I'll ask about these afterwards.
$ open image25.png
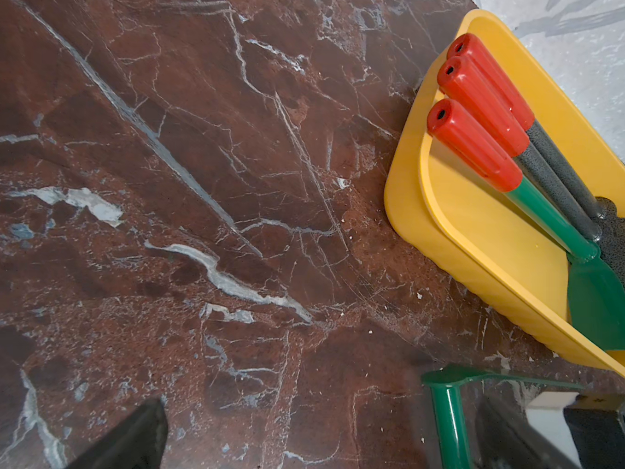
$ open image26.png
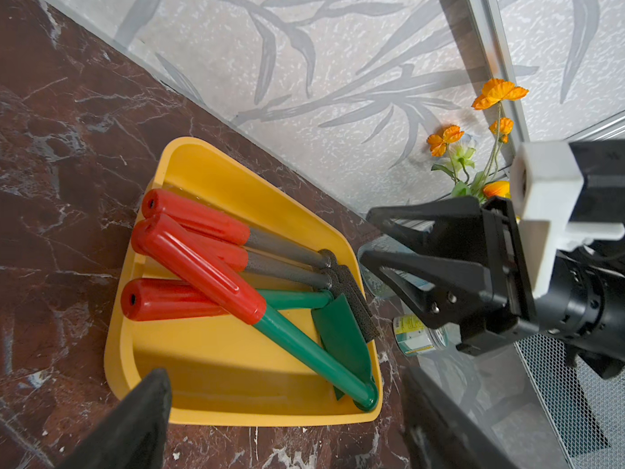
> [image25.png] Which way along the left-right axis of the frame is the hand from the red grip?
left
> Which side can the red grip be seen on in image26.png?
left
